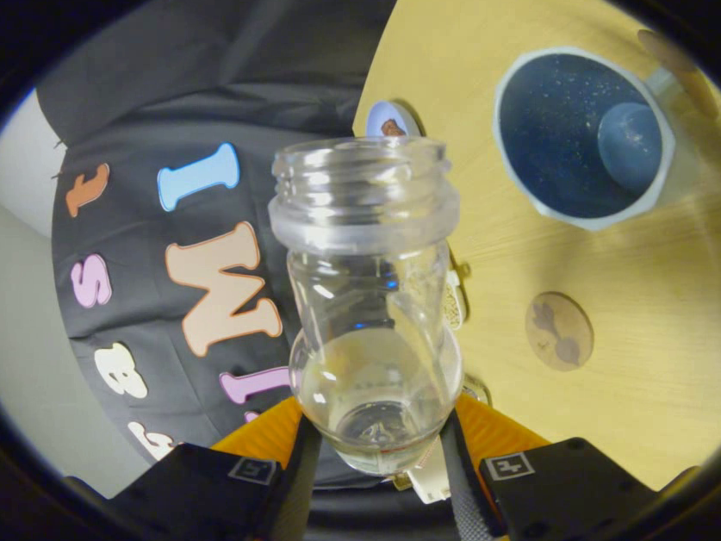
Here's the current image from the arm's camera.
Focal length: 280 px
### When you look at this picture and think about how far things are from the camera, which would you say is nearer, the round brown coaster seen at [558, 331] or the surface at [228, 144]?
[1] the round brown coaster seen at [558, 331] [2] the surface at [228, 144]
[1]

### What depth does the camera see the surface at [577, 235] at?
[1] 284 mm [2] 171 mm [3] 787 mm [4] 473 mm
[2]

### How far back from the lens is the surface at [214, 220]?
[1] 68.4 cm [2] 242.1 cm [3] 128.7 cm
[1]

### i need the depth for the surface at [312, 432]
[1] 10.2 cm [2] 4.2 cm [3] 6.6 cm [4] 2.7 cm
[1]

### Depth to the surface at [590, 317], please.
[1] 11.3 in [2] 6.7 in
[2]

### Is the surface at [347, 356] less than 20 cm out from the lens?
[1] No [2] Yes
[2]

